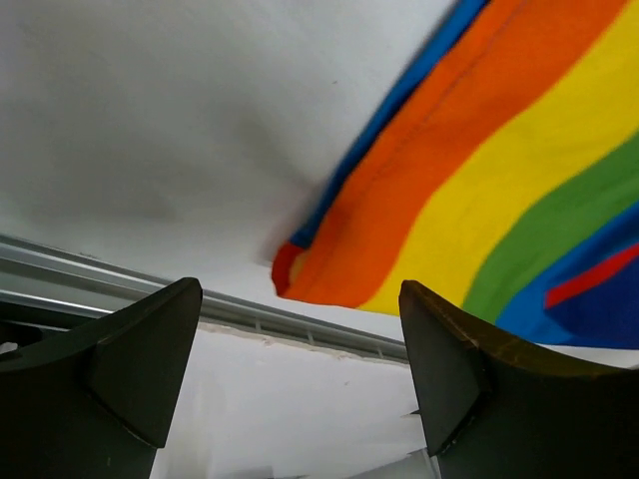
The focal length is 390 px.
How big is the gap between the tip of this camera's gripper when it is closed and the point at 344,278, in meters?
0.06

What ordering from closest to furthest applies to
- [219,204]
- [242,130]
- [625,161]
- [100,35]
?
[100,35] < [242,130] < [219,204] < [625,161]

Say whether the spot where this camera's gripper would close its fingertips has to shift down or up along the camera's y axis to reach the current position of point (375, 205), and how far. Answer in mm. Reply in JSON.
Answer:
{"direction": "up", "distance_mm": 35}

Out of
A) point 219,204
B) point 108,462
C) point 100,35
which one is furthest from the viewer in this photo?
point 219,204

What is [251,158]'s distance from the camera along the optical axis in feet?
0.51

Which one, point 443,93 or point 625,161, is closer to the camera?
point 443,93

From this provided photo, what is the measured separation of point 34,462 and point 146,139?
105 millimetres

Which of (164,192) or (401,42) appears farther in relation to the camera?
(164,192)

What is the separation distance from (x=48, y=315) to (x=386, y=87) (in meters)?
0.20

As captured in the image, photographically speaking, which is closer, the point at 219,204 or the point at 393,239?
the point at 219,204

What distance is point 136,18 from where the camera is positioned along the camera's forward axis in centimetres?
10.9

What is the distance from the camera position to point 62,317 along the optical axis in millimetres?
209

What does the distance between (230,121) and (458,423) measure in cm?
11.8

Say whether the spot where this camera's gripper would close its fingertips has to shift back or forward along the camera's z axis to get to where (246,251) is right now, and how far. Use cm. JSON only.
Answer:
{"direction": "forward", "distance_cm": 5.2}

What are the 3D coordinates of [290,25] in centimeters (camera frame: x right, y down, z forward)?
(-0.7, -6.6, 11.8)

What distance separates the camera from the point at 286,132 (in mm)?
149

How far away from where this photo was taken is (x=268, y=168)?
6.33 inches

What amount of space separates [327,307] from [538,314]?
175 millimetres

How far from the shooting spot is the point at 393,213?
0.19 m

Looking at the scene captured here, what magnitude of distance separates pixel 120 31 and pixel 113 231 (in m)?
0.09

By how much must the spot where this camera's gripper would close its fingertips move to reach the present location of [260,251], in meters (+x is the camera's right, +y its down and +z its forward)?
(-0.022, -0.012, 0.054)

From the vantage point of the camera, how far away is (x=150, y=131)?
13.7cm

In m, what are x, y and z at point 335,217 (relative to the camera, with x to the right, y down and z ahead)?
(0.011, -0.012, 0.181)

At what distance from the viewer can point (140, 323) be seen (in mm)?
100

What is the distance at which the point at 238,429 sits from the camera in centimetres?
43.3

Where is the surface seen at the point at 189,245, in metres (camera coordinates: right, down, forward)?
(-0.059, 0.001, 0.189)

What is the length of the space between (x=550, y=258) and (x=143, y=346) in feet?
0.86
